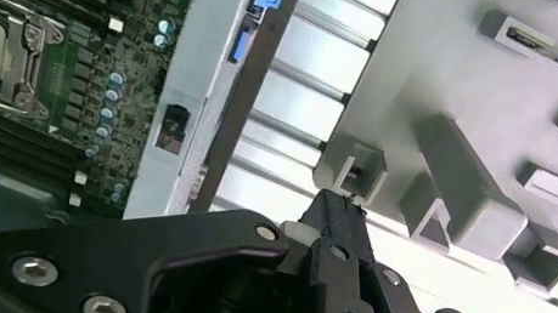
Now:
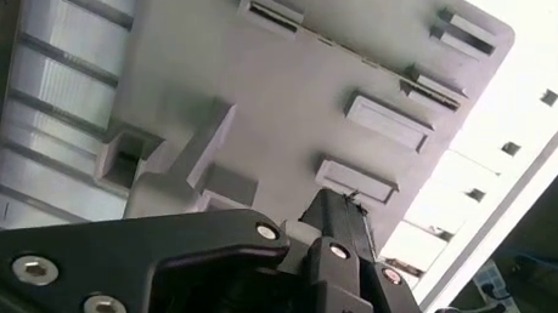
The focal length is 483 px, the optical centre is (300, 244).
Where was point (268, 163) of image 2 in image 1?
hidden
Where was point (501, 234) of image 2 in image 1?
out of view
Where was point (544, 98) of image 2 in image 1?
out of view
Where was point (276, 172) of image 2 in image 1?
hidden
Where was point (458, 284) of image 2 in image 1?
out of view
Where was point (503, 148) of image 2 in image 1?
out of view
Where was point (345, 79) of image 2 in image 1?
out of view
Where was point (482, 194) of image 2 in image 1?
out of view
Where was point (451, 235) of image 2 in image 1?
out of view
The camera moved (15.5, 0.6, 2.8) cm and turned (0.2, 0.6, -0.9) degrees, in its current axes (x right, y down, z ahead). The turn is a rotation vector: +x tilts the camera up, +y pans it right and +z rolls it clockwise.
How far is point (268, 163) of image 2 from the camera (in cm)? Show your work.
Same point in image 1: hidden, so can't triangulate
Depth by eye: about 33.8 cm
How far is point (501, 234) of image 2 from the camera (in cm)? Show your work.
Same point in image 1: out of view, so can't triangulate
Depth by eye: about 36.9 cm
